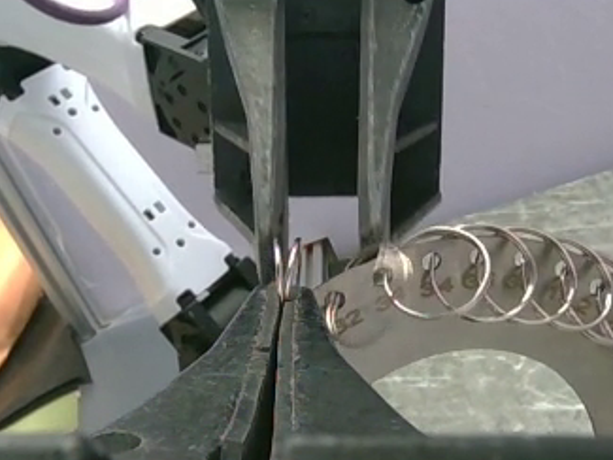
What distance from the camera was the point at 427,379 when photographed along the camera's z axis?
602mm

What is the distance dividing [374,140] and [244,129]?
47 mm

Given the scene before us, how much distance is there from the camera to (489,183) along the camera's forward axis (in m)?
0.825

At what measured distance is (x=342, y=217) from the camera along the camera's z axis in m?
0.858

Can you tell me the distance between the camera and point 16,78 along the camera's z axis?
0.501 metres

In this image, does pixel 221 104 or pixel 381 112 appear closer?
pixel 381 112

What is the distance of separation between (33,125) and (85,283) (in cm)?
39.3

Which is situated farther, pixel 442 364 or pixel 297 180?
pixel 442 364

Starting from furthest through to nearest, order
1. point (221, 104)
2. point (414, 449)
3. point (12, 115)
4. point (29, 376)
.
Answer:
point (29, 376)
point (12, 115)
point (221, 104)
point (414, 449)

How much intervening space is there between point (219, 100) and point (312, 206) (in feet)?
2.079

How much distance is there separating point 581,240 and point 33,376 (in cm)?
59.2

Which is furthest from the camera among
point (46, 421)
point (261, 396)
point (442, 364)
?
point (46, 421)

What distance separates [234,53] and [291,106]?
0.042m

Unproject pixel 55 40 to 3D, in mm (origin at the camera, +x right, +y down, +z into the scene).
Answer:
(-144, -109, 421)

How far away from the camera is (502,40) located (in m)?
0.755

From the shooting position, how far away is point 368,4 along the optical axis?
0.198 m

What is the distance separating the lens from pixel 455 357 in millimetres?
613

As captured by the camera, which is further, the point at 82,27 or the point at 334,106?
the point at 82,27

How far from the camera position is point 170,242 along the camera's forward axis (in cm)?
52.8

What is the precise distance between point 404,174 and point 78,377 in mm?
643

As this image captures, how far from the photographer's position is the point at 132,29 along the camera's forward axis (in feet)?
1.249

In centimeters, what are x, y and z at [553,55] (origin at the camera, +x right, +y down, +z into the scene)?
(25.6, -18.1, 76.1)

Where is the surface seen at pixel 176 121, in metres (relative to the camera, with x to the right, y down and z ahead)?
(-0.066, -0.055, 0.373)
